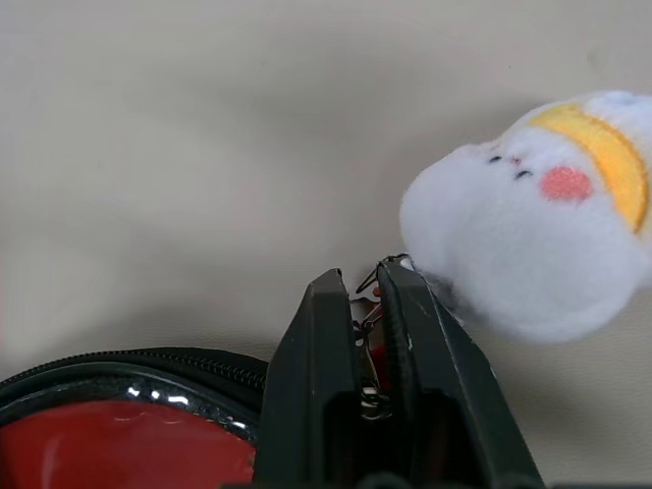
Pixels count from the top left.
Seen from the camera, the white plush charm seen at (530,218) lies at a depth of 8 centimetres.
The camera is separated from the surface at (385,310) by 7 centimetres.
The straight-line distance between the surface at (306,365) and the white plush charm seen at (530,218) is 5 centimetres.
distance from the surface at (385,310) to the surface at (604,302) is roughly 4 centimetres
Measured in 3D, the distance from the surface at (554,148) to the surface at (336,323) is 6 centimetres.
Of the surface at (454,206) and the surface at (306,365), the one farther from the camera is the surface at (454,206).
